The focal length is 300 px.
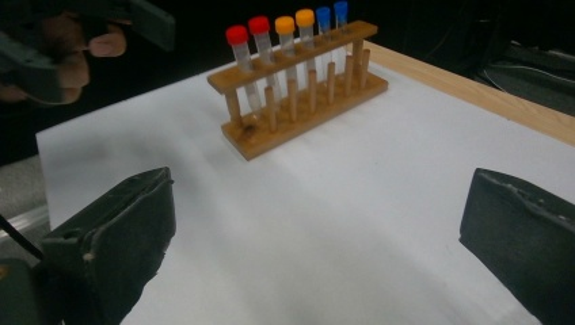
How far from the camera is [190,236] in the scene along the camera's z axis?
27.9cm

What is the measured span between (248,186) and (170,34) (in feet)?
0.536

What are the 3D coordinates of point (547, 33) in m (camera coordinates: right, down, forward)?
(1.472, -0.730, 1.660)

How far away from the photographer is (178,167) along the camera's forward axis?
1.146 feet

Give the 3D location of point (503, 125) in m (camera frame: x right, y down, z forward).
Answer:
(0.266, -0.045, 0.359)

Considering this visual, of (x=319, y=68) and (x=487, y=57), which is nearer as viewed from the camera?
(x=319, y=68)

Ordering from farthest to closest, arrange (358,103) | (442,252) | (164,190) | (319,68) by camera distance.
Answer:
1. (319,68)
2. (358,103)
3. (442,252)
4. (164,190)

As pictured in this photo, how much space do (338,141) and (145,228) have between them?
307mm

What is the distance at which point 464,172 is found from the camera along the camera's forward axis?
0.310 metres

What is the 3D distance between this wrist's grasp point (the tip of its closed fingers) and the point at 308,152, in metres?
0.241

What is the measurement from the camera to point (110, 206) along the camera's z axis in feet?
0.215

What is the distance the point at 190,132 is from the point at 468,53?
1.580 metres

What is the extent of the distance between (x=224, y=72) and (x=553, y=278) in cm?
32.5

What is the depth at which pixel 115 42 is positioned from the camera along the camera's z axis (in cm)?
24.5

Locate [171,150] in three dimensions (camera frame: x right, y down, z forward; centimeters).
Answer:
(-14.6, -1.4, 37.2)

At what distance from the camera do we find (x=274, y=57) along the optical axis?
0.348 meters

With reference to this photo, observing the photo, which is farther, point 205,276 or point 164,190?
point 205,276

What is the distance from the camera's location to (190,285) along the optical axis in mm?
244

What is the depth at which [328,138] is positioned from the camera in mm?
367

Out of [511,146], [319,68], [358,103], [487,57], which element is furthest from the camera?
[487,57]

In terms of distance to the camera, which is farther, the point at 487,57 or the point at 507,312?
the point at 487,57

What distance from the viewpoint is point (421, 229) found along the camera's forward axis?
0.266m

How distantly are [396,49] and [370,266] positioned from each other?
1527mm

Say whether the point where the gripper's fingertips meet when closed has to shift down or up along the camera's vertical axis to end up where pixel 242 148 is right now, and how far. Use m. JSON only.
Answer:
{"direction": "up", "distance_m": 0.023}

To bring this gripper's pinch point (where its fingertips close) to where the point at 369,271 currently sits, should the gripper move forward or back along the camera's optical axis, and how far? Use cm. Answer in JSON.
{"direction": "forward", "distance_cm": 12.9}

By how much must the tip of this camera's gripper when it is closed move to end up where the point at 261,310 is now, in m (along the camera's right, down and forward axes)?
(-0.029, 0.108, 0.113)

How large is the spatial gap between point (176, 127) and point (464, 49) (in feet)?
5.019
